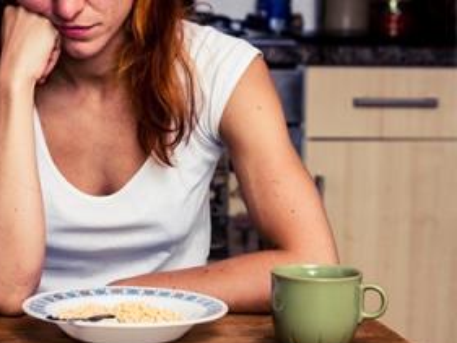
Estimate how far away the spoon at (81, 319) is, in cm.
166.0
